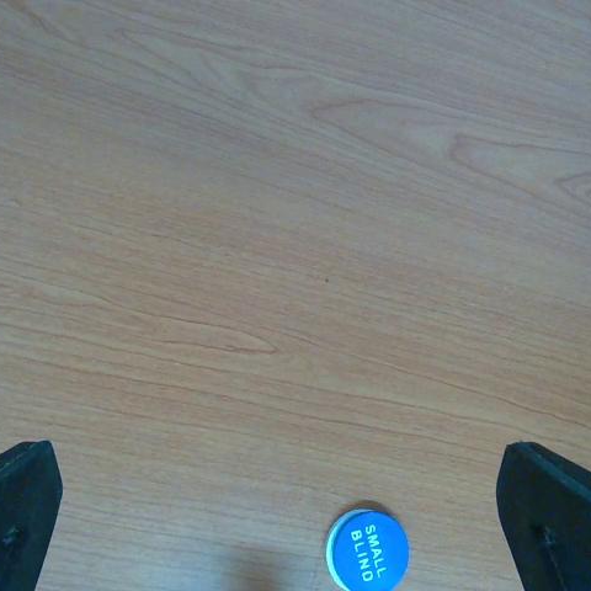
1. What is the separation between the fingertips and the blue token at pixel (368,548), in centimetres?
Looks like 22.2 cm.
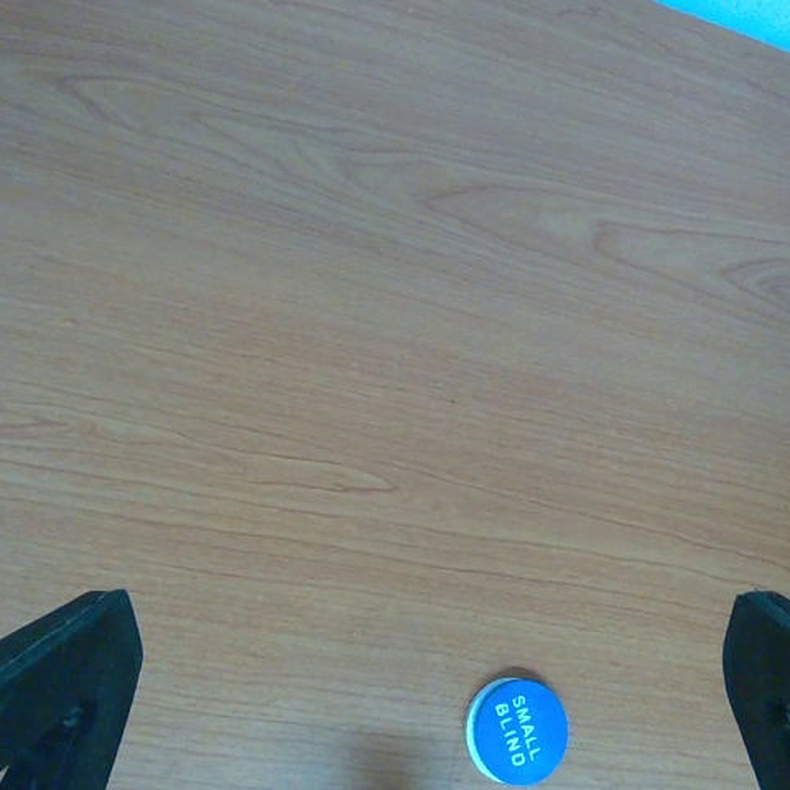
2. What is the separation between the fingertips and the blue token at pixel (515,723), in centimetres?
Looks like 24.8 cm.
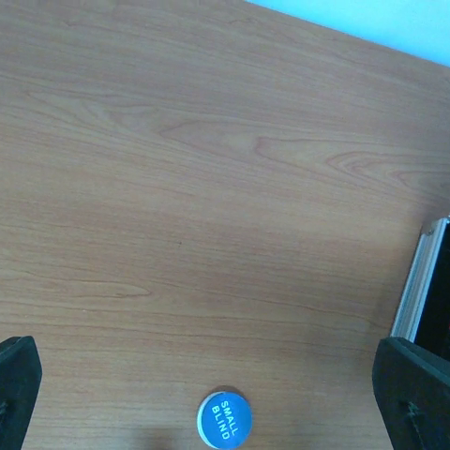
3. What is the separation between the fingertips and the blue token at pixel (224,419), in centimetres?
Looks like 26.6 cm.
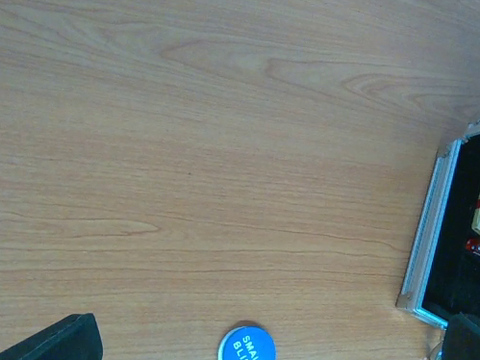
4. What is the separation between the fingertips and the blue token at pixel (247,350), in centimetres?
Looks like 24.2 cm.
